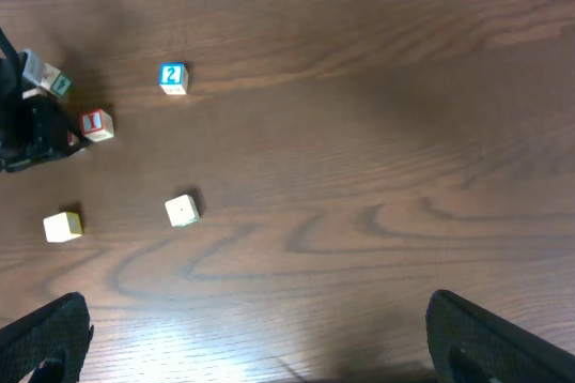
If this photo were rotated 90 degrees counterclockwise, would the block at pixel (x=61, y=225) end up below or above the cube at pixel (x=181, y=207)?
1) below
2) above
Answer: 1
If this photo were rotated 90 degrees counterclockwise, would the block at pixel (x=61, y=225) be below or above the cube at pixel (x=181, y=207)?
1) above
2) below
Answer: 2
